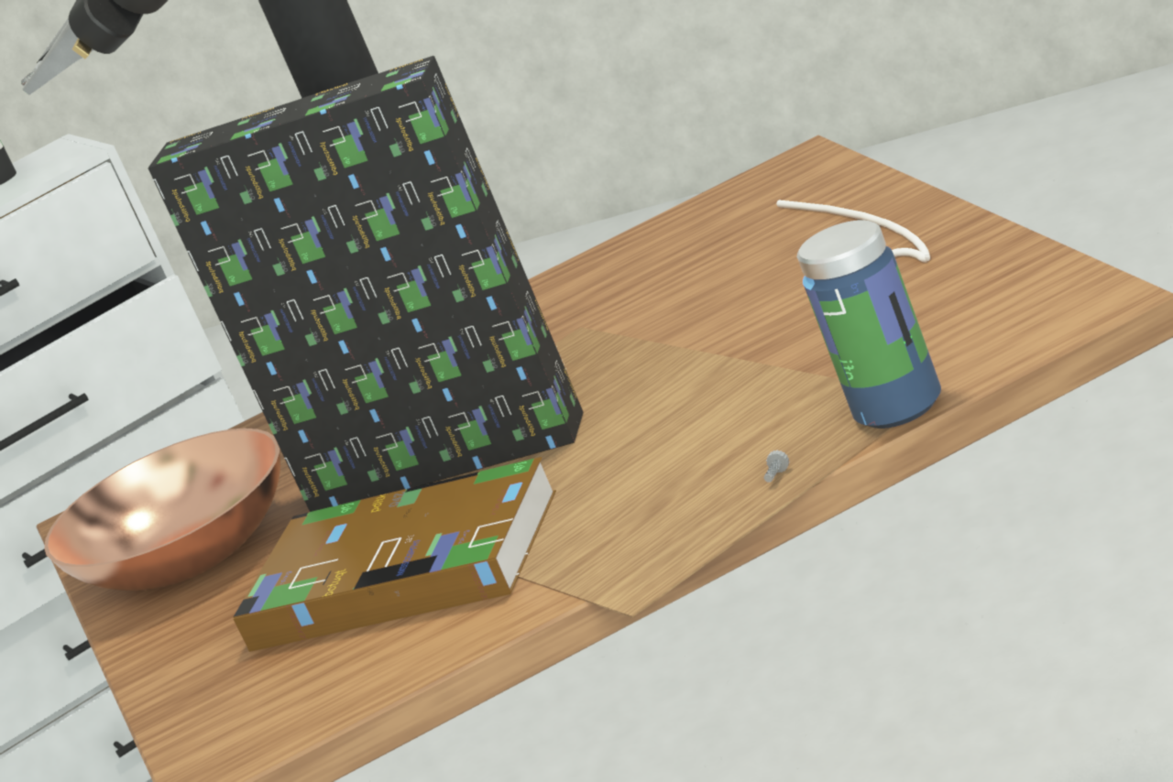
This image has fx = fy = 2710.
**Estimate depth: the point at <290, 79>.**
4.95 m

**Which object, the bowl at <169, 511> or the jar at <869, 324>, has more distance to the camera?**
the bowl

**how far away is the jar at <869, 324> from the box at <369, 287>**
0.37 m

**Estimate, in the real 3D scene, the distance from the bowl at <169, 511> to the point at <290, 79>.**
3.00 m

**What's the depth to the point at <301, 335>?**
1.89 m

